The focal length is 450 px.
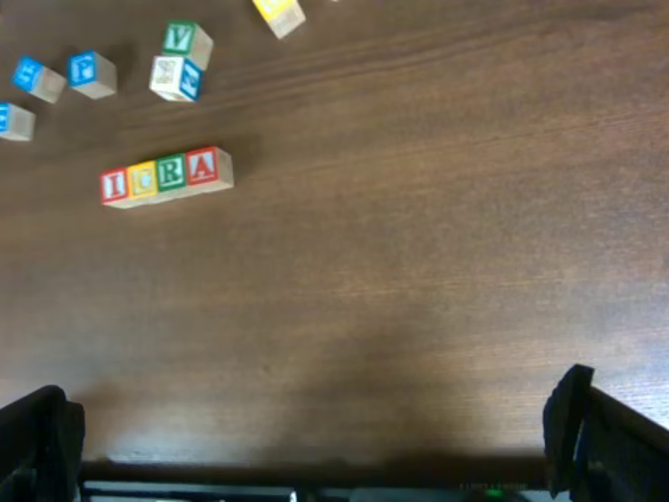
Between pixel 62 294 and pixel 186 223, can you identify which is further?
pixel 62 294

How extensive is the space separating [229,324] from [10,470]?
32.9 centimetres

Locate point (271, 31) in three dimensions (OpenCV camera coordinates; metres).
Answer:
(-0.057, -0.197, 0.399)

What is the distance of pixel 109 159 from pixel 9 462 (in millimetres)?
422

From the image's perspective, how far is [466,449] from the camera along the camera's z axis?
0.34 metres

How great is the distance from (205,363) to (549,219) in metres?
0.30

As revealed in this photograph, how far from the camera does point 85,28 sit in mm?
448

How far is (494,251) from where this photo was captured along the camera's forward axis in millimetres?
349

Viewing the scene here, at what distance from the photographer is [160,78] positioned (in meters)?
0.39

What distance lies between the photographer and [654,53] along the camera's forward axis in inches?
13.15

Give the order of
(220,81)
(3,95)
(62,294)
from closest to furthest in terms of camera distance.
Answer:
(220,81), (62,294), (3,95)

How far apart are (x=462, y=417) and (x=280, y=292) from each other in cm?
17.0

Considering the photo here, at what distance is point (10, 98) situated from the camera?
46.7 centimetres

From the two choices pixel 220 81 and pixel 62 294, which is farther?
pixel 62 294

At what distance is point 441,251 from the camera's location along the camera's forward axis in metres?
0.36

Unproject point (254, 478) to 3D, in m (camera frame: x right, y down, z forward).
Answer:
(-0.069, 0.194, 0.380)

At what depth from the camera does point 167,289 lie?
0.41m

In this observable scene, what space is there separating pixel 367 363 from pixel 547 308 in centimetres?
13.7

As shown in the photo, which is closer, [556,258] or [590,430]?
[590,430]

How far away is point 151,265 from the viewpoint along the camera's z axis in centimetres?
41.4

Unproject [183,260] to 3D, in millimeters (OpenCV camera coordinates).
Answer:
(-140, 8, 407)

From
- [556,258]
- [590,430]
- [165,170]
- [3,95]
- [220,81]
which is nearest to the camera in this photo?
[590,430]

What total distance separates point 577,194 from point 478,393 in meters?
0.16
